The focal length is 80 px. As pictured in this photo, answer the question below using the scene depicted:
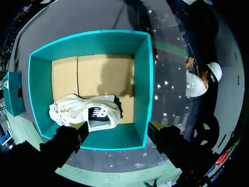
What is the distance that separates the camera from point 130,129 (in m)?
0.279

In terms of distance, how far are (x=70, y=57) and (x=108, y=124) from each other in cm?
28.5

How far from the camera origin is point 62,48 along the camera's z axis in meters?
0.172

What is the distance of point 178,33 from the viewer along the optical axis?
27.9 cm

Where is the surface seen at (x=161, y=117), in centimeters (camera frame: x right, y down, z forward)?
(18.3, 11.0, 34.1)

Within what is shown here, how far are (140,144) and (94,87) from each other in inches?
9.74

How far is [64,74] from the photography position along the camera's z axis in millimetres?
267

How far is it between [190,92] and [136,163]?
1.790 ft

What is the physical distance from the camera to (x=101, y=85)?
0.291 metres

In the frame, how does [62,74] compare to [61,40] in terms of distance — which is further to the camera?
[62,74]

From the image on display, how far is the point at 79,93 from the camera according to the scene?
28.8 cm

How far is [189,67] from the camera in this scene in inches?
12.43

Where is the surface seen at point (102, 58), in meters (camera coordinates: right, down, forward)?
(-0.072, -0.124, 0.275)

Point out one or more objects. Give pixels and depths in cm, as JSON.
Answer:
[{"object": "beige shoe", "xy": [87, 113], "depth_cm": 20.6}, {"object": "cardboard liner", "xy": [93, 74], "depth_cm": 28.2}]

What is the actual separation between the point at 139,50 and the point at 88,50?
0.163 m

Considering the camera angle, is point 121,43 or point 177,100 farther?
point 177,100

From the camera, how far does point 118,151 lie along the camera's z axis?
14.03 inches

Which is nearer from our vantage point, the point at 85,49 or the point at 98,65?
the point at 85,49
